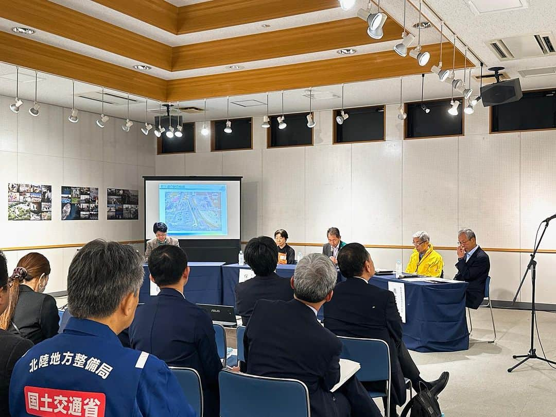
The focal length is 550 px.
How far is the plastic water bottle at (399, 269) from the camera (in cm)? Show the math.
Edge pixels: (398, 259), (398, 277)
Actual size ≈ 21.2 cm
Size in the image = 277 − 259 = 18 px
Distance = focal length × actual size ÷ size in the image = 550 × 21.2 ÷ 18 = 647.8 cm
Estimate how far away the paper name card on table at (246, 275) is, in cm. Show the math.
Edge pixels: (238, 275), (254, 275)
Actual size ≈ 21.0 cm
Size in the image = 254 − 238 = 16 px
Distance = focal length × actual size ÷ size in the image = 550 × 21.0 ÷ 16 = 721.9 cm
